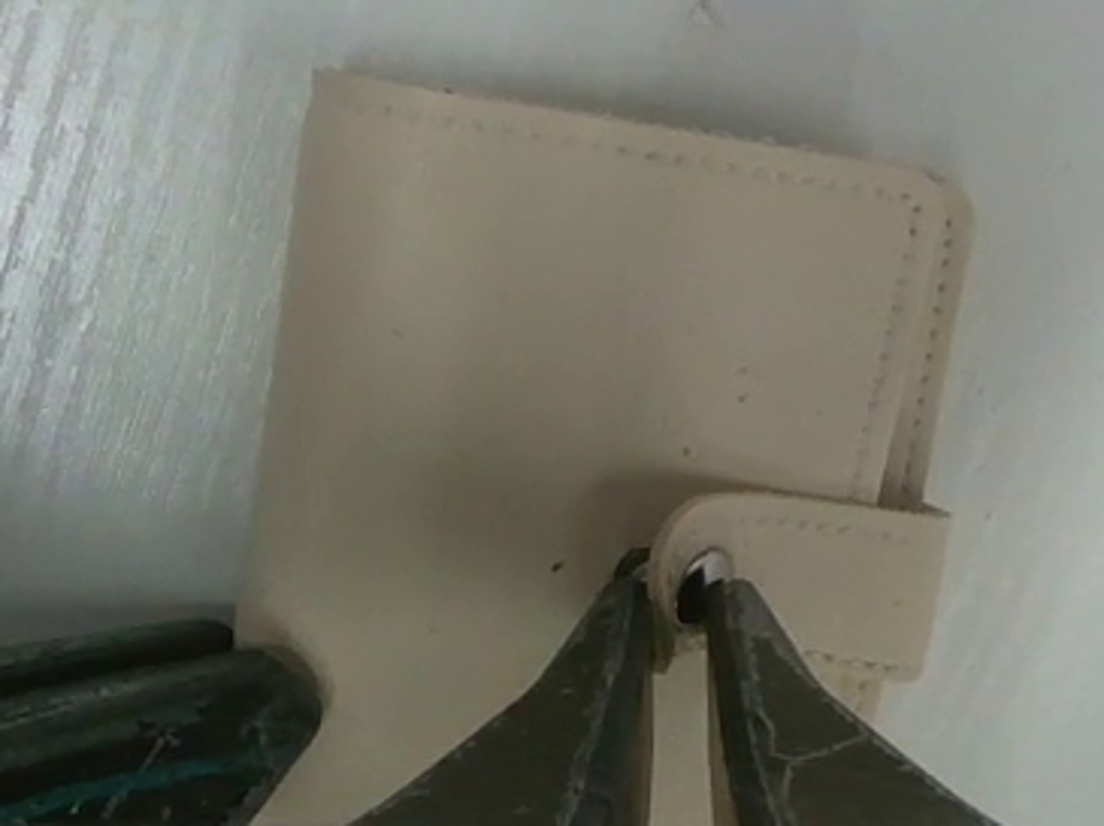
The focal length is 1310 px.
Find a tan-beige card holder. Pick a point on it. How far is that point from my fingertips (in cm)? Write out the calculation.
Where the fingertips would meet: pixel (675, 603), depth: about 15.0 cm
Tan-beige card holder: pixel (618, 313), depth: about 14.7 cm
Ahead = object depth - fingertip depth = 14.7 - 15.0 = -0.3 cm
Right of the fingertips: about -0.6 cm
Down from the fingertips: about -3.3 cm
Distance = sqrt(ahead^2 + right^2 + down^2) = sqrt((-0.3)^2 + (-0.6)^2 + (-3.3)^2) = 3.4 cm
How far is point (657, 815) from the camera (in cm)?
16.2
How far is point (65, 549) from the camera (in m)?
0.150
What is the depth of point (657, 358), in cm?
14.9
